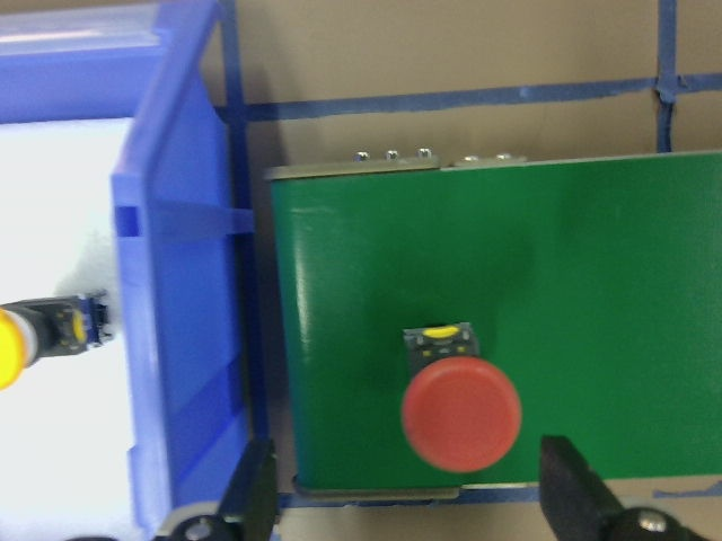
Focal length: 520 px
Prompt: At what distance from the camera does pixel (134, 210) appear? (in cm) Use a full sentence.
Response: The camera is separated from pixel (134, 210) by 18.4 cm.

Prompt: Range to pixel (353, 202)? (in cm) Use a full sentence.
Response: Pixel (353, 202) appears at a camera distance of 25.0 cm.

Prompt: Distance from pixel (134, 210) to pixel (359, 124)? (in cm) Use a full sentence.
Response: The distance from pixel (359, 124) to pixel (134, 210) is 16.6 cm.

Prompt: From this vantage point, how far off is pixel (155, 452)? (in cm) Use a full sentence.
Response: Pixel (155, 452) has a depth from the camera of 19.3 cm.

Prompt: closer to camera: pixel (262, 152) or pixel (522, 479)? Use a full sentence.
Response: Pixel (262, 152) and pixel (522, 479) differ in depth, and the closer of them is pixel (522, 479).

